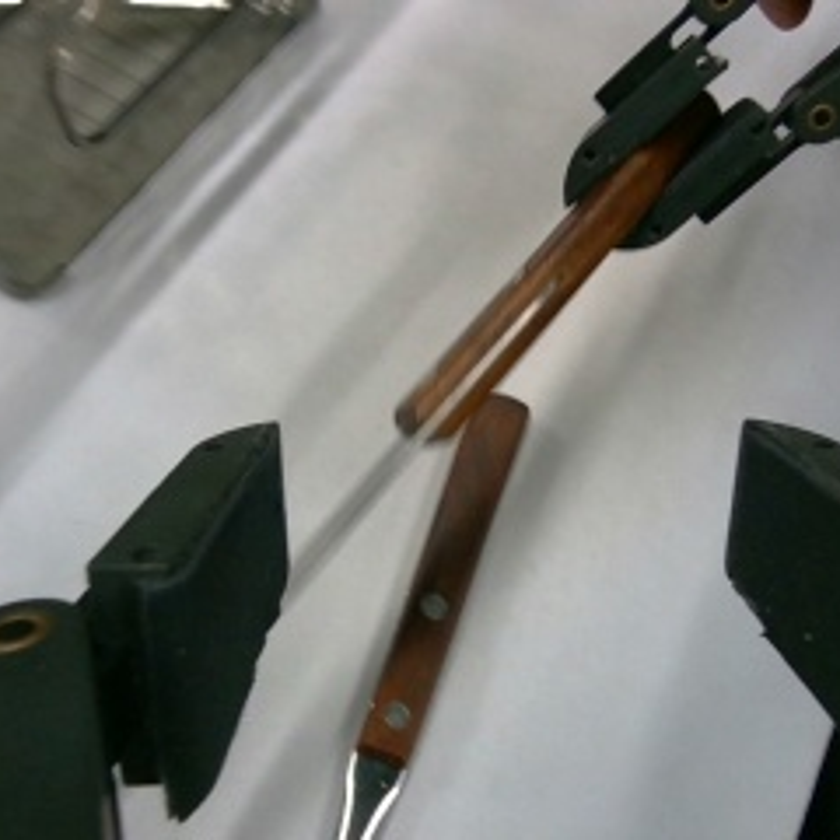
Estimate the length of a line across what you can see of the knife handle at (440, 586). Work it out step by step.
Real size ≈ 9.7 cm
Opposite edges: (382, 757), (505, 396)
Apparent size = √((505 − 382)² + (757 − 396)²) = 381 px
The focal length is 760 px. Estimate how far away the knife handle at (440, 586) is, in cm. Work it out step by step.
Distance = focal length × real size ÷ apparent size = 760 × 9.7 ÷ 381 = 19.3 cm
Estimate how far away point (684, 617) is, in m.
0.204
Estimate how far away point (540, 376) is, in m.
0.225
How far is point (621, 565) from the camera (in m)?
0.207
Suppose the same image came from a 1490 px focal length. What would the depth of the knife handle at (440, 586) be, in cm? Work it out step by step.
Distance = focal length × real size ÷ apparent size = 1490 × 9.7 ÷ 381 = 37.9 cm
